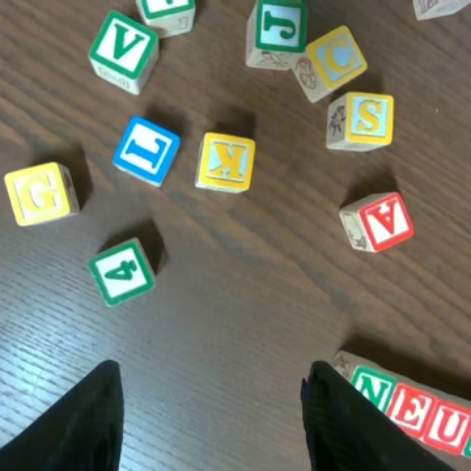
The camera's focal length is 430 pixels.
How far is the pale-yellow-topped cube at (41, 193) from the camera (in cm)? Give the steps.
Physical size ~ 3.0 cm
Edge pixels: (34, 167), (49, 220)
Apparent size = sqrt((49 - 34)**2 + (220 - 167)**2) = 55 px
Distance from the camera = focal length * physical size / apparent size = 430 * 3.0 / 55 = 23.5 cm
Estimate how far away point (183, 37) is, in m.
0.27
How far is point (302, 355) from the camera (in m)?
0.29
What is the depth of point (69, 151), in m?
0.27
